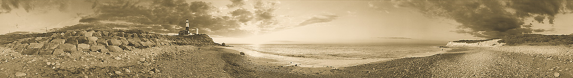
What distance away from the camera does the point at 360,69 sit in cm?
970

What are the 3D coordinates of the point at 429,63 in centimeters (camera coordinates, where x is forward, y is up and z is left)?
(947, -111, -636)

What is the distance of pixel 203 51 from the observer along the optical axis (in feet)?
59.7

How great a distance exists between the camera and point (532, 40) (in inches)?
1512

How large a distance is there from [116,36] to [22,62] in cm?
642

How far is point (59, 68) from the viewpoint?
266 inches

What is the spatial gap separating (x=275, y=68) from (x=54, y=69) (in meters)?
7.95

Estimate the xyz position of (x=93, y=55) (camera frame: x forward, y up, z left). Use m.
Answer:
(8.81, -0.68, 8.07)

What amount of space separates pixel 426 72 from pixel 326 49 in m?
34.0

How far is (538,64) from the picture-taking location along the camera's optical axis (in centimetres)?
854

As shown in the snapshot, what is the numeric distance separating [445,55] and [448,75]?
780 centimetres

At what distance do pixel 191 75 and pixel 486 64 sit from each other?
40.1 feet

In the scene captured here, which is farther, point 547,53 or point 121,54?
point 547,53

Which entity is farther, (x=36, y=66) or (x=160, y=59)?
(x=160, y=59)

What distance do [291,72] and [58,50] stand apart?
9396 millimetres

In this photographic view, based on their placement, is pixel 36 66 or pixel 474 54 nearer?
pixel 36 66

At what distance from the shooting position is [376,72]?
28.1 feet

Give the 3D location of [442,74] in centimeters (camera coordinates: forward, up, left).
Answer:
(761, -128, -560)

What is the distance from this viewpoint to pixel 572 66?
7492 mm

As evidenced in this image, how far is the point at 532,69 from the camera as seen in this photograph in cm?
778

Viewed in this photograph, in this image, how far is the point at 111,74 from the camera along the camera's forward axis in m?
6.62

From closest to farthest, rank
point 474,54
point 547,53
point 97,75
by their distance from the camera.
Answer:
point 97,75 → point 547,53 → point 474,54

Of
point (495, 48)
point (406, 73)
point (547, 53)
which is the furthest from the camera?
point (495, 48)
